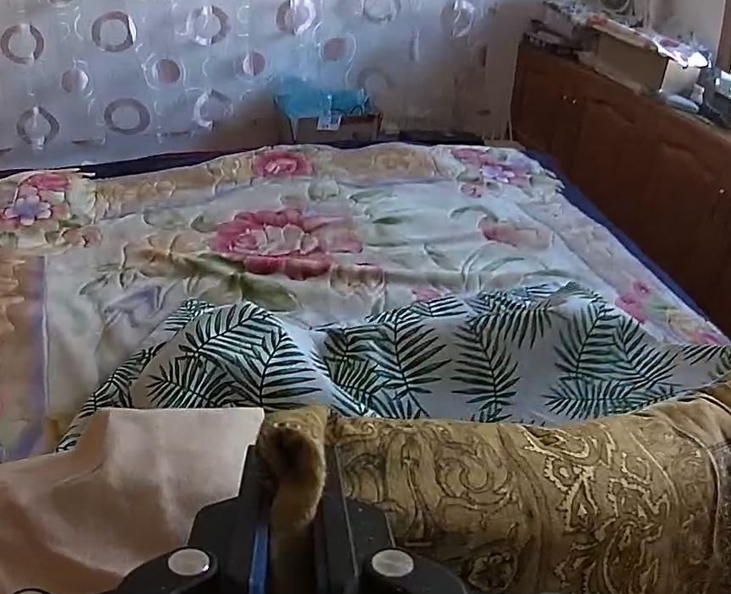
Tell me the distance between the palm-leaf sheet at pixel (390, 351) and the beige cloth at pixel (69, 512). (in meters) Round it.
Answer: The actual distance between the palm-leaf sheet at pixel (390, 351) and the beige cloth at pixel (69, 512) is close to 0.44 meters.
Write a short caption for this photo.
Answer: Gripper at a bed with patterned covers
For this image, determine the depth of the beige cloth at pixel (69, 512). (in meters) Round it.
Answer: The estimated depth of the beige cloth at pixel (69, 512) from the camera is 0.14 meters.
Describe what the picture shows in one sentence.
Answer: A black gripper holds gold-brown fabric at the near side of a bed spread with a floral blanket and a palm-leaf sheet, with a wooden cabinet on the right and circle-patterned curtains or wallpaper behind.
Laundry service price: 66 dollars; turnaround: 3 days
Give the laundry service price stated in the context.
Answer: 66 dollars
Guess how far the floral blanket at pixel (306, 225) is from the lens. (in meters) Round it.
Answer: From the viewpoint of this photo, the floral blanket at pixel (306, 225) is 0.95 meters away.
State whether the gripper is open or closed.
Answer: The gripper looks closed on a piece of brownish-gold fabric.
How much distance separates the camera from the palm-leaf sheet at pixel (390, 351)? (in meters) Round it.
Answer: The palm-leaf sheet at pixel (390, 351) has a depth from the camera of 0.56 meters.
